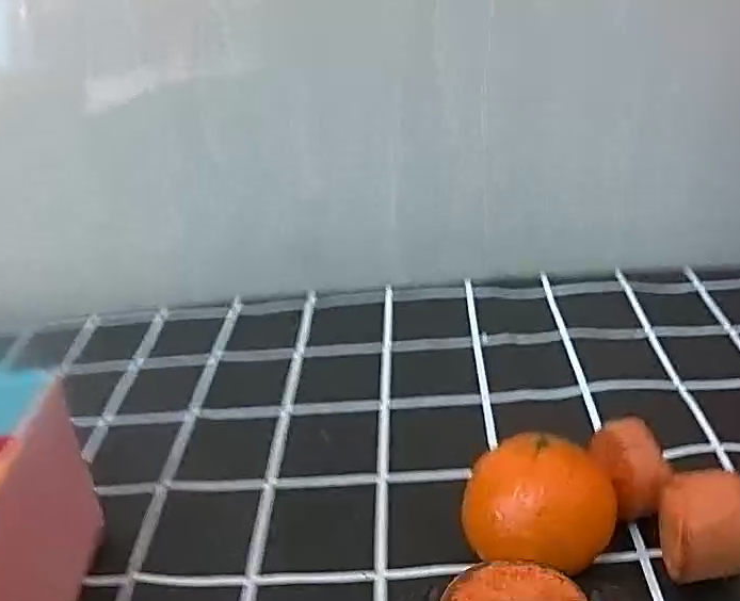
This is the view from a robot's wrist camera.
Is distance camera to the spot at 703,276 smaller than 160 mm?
no

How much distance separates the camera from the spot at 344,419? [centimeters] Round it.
About 30 cm from the camera.

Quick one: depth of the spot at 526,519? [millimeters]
The camera is 200 mm from the spot at 526,519.

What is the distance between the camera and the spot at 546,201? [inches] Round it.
It's about 17 in away.

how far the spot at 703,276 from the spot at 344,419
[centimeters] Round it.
Somewhere around 22 cm.

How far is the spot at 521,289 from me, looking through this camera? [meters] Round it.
I'd say 0.40 m.

